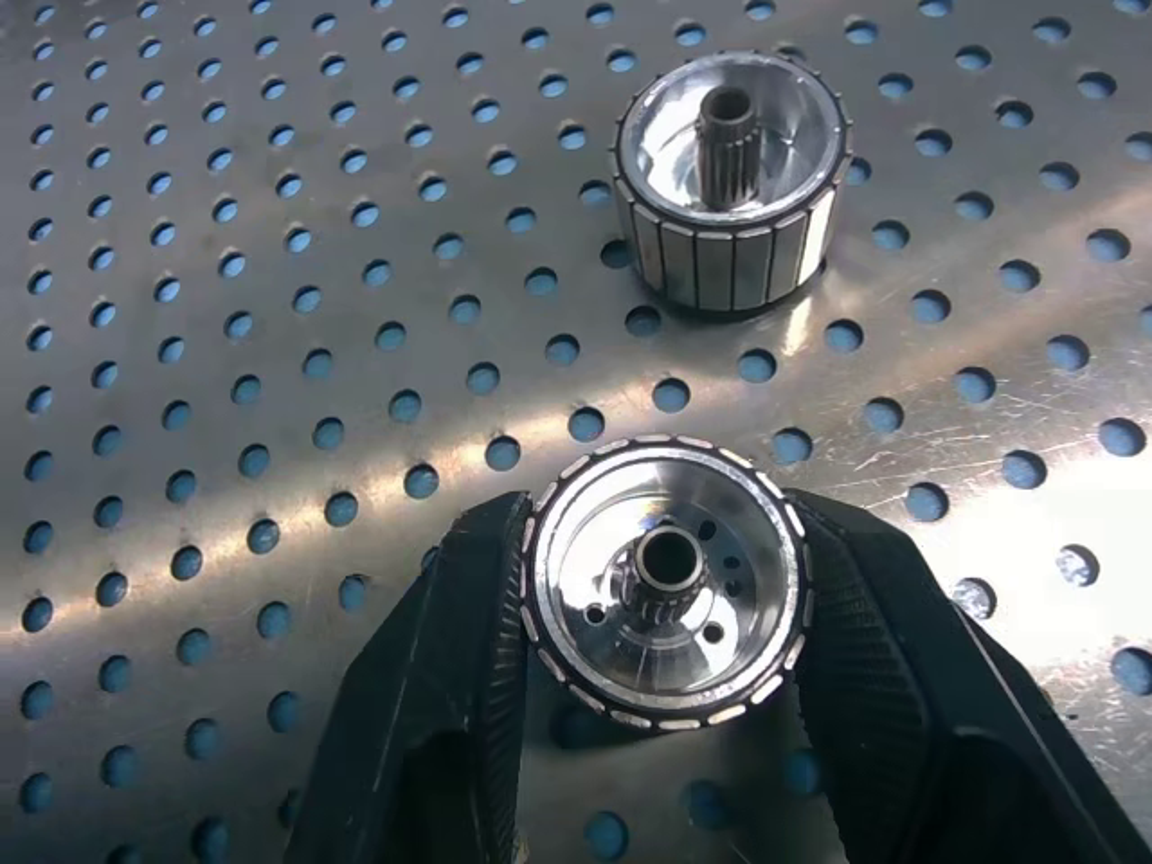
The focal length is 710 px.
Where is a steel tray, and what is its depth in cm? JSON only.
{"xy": [216, 326], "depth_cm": 15.0}
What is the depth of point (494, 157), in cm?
15.2
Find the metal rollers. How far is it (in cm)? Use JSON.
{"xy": [661, 585], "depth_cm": 8.3}
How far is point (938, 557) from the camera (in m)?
0.108
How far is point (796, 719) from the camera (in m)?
0.101
